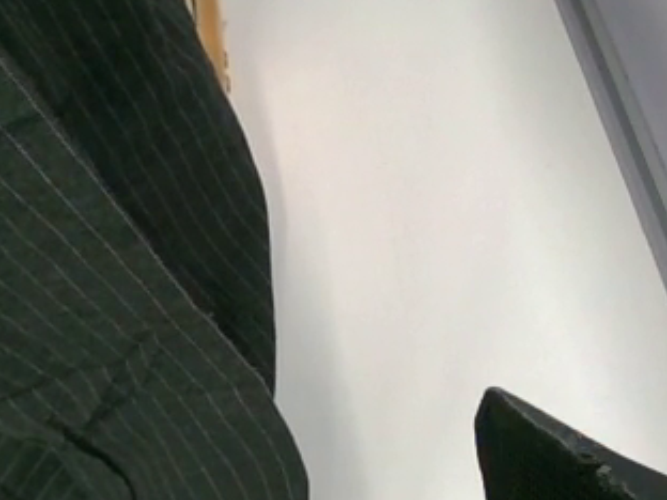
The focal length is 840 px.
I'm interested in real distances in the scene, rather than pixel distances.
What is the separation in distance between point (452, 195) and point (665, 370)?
0.560ft

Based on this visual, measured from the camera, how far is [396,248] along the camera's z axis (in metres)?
0.55

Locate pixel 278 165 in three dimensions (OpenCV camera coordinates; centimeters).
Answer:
(-3.9, -5.9, 59.0)

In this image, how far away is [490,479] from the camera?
0.14 m

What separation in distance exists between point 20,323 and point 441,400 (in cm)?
28.4

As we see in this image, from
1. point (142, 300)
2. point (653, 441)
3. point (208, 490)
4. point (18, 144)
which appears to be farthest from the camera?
point (653, 441)

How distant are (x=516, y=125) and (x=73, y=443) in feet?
1.28

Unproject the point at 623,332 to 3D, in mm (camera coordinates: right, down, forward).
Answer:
(173, 50, 525)

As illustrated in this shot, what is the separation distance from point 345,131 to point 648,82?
0.721ft

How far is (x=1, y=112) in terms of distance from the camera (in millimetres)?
226

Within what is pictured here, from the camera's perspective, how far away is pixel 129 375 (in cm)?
31.4

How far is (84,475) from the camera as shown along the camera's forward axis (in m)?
0.39

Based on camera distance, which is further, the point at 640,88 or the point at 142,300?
the point at 640,88

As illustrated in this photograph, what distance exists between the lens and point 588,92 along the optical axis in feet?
2.06

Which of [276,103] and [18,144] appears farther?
[276,103]

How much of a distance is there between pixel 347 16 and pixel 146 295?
1.443ft

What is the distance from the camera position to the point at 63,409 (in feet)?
1.07

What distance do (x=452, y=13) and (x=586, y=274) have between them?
243 mm

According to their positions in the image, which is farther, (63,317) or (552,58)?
(552,58)

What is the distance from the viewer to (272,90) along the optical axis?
24.68 inches

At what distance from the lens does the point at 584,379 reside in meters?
0.51

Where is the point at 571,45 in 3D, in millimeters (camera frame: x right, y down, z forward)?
(175, -151, 652)

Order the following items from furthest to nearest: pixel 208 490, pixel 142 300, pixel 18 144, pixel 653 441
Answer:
pixel 653 441 → pixel 208 490 → pixel 142 300 → pixel 18 144
